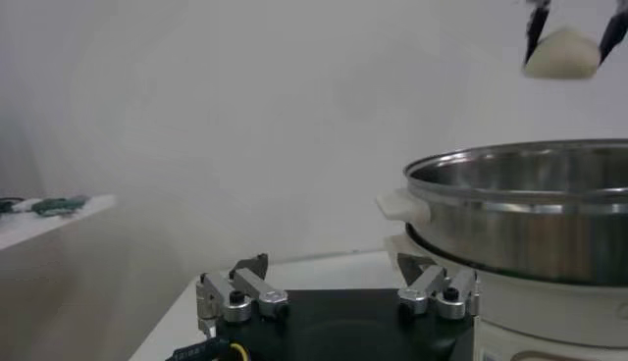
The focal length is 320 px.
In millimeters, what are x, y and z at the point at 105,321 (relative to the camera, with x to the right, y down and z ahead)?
(-503, 327, 758)

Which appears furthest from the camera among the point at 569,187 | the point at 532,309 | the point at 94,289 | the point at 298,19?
the point at 94,289

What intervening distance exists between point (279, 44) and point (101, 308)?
723mm

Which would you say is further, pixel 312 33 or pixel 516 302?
pixel 312 33

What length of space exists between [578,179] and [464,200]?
276 millimetres

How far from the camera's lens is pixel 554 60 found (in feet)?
1.141

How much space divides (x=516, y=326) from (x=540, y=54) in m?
0.289

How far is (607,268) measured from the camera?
230 millimetres

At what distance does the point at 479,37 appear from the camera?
618 mm

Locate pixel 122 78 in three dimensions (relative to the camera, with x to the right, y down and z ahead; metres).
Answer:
(-0.393, -0.211, 0.644)

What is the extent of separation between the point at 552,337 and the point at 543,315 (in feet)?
0.070

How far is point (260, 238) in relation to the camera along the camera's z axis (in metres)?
0.711

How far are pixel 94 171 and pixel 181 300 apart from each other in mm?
341

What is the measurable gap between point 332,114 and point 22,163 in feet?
2.192

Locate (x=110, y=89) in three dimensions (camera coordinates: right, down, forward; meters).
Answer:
(-0.420, -0.190, 0.649)

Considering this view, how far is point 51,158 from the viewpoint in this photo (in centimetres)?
67.8

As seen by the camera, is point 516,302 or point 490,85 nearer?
point 516,302

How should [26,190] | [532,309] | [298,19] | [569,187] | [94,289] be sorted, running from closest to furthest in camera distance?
1. [532,309]
2. [569,187]
3. [298,19]
4. [26,190]
5. [94,289]

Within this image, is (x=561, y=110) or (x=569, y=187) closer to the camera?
(x=569, y=187)

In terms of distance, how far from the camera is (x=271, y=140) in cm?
66.6

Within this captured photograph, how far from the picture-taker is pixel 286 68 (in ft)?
2.084

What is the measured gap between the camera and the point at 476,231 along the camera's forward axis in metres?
0.273

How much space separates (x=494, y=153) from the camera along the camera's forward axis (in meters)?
0.476
